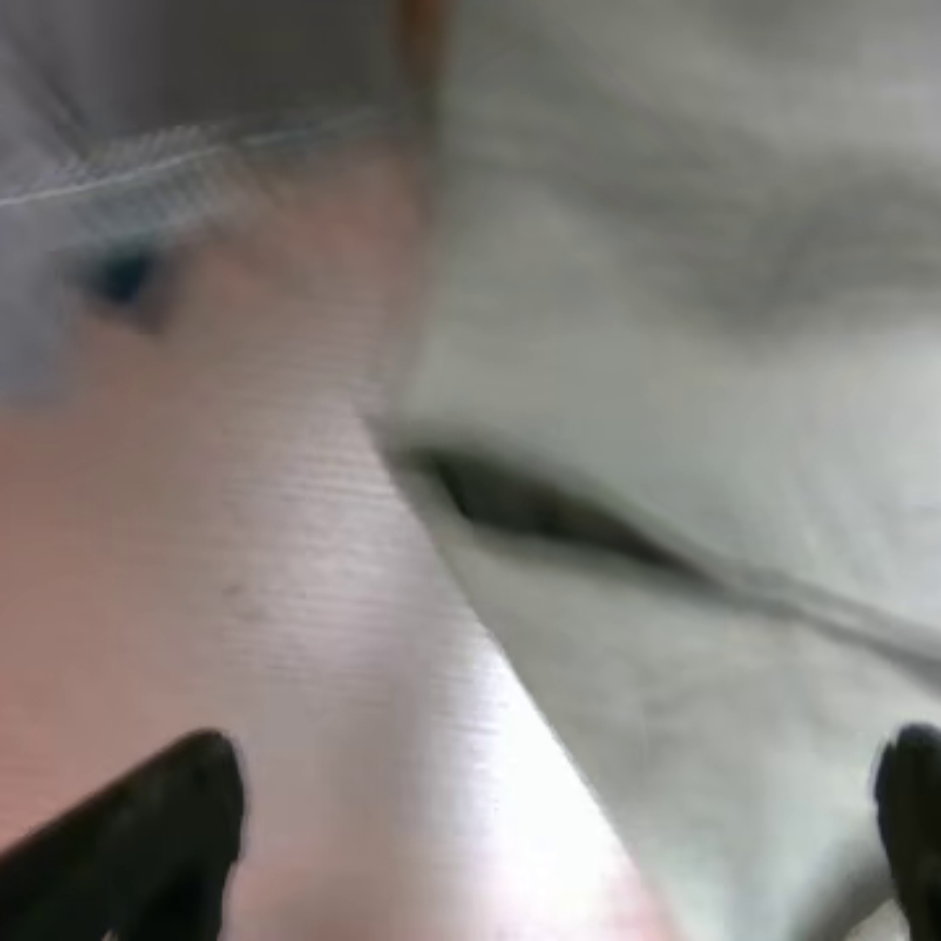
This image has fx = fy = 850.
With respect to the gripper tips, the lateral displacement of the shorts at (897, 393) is 85 millimetres to the right.
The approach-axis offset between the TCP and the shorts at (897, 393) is 130 millimetres.
